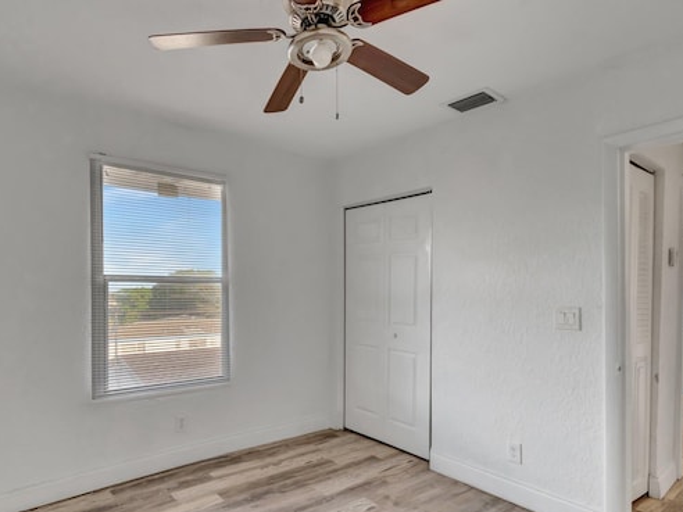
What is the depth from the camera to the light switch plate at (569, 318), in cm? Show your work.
Edges: (554, 318), (581, 318)
True size parallel to the image plane ≈ 15.2 cm
Size in pixels = 581 - 554 = 27 px
Focal length ≈ 430 px
Depth = focal length × true size / size in pixels = 430 × 15.2 / 27 = 242.1 cm
